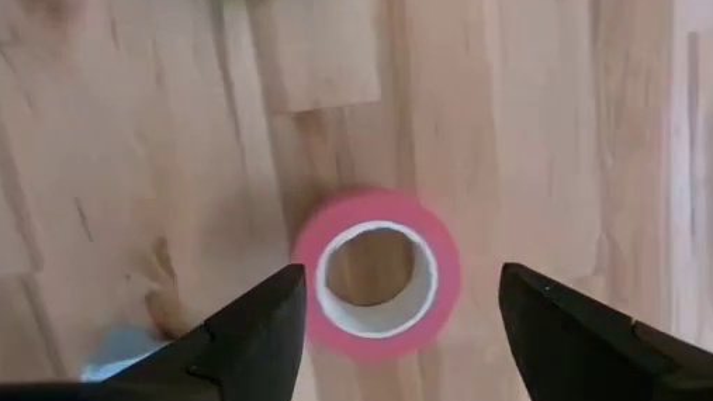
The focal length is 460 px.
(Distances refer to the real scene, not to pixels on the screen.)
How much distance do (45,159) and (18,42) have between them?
0.04 metres

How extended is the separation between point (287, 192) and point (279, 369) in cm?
10.2

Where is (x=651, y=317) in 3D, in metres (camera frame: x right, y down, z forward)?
(0.138, 0.055, 0.207)

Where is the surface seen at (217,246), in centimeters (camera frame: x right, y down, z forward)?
(-5.4, 1.8, 17.8)

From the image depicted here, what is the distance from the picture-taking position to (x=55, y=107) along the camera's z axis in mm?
163

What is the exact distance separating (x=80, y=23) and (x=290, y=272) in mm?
128

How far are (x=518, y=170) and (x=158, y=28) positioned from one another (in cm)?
14.9

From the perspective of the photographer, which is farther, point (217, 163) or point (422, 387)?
point (422, 387)

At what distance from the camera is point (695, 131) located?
19.5 cm

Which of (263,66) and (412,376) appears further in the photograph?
(412,376)

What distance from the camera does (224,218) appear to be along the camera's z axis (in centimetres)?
17.7

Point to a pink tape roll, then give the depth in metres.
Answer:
(376,275), 0.187 metres

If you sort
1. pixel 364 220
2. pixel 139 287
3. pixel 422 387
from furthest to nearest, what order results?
pixel 422 387
pixel 139 287
pixel 364 220

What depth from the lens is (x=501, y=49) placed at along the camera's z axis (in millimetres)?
179

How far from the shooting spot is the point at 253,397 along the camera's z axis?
2.75 inches

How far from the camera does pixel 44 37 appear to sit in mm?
159

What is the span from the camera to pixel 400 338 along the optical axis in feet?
0.54

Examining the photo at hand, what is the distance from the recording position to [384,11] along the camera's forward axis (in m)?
0.17
